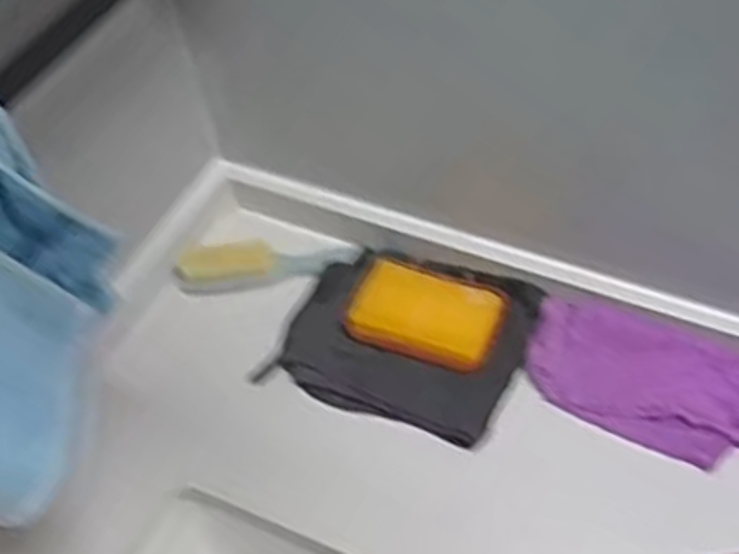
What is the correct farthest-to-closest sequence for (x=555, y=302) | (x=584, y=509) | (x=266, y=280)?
1. (x=266, y=280)
2. (x=555, y=302)
3. (x=584, y=509)

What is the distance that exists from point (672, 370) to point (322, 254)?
1.001 feet

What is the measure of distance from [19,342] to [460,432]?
0.336 m

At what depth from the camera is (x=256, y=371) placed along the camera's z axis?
31.96 inches

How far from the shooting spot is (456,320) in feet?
2.598

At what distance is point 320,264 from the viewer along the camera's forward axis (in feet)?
2.863

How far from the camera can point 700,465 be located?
71.5 cm

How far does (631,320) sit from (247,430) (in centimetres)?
30.8

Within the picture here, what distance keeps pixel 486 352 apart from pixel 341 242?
18.9 centimetres

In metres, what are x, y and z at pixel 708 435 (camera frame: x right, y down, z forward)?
(0.240, 0.112, 0.718)

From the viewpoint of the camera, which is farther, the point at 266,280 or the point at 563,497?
the point at 266,280

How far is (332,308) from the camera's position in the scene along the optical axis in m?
0.840

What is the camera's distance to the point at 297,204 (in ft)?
2.951

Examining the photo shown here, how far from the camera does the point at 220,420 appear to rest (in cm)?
81.9

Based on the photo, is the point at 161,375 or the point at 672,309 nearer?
the point at 672,309

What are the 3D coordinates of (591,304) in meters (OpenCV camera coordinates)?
(0.171, 0.021, 0.782)

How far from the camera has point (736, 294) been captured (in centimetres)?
72.0

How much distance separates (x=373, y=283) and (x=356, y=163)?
0.116 metres

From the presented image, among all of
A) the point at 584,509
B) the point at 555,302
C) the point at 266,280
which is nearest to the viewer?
the point at 584,509

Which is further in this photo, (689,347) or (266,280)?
(266,280)

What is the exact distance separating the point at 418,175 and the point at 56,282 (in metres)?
0.323

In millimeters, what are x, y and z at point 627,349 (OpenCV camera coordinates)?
(196, 55, 769)

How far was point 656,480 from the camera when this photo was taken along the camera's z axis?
2.363ft
